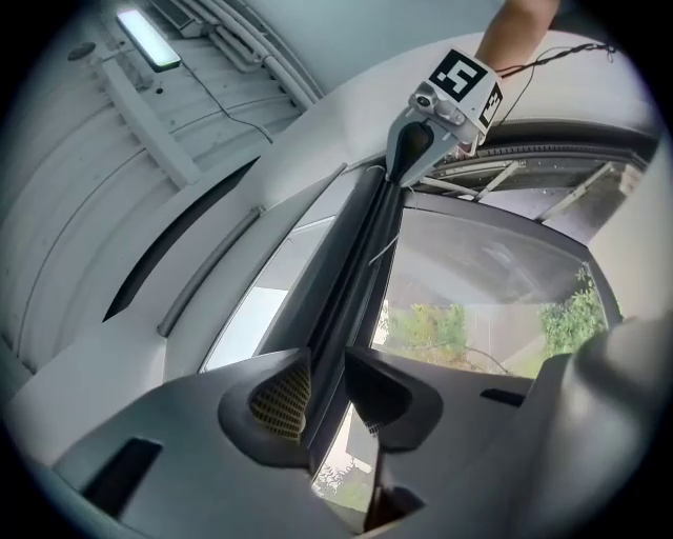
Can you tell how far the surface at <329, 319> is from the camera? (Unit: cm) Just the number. 18
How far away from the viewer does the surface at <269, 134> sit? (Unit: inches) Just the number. 39
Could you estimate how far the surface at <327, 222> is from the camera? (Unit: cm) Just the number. 65
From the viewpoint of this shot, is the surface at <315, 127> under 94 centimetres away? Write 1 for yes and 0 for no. 1
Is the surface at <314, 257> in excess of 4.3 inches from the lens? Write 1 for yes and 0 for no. 1
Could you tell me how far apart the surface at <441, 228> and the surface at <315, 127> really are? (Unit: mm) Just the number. 489
